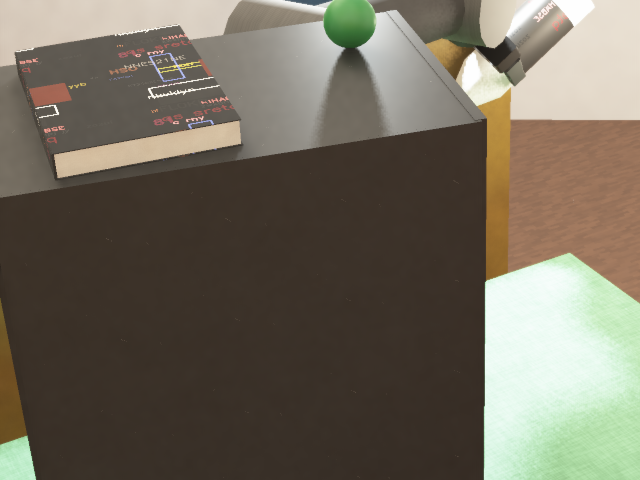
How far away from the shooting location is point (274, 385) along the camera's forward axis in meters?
1.34

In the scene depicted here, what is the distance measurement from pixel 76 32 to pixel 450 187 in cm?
354.2

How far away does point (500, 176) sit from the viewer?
2.24m

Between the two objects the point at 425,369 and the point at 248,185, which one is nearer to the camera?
the point at 248,185

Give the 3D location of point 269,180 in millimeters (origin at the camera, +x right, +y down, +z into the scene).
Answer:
(-44, -52, 1235)

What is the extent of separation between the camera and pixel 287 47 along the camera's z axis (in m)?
1.43

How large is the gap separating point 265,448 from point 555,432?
0.52 metres

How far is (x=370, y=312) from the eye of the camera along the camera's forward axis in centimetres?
132.8

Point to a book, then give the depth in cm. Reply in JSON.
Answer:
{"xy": [124, 101], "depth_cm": 127.3}

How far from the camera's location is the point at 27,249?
3.970 feet

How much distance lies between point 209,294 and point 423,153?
0.23m

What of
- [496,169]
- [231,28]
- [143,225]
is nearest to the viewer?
[143,225]

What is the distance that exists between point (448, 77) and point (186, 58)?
0.25 m

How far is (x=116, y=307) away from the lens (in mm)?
1259

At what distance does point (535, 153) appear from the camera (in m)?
4.41

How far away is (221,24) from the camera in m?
4.57

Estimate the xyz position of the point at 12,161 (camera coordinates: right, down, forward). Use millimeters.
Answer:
(-267, -68, 1238)

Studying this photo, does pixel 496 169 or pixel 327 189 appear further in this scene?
pixel 496 169
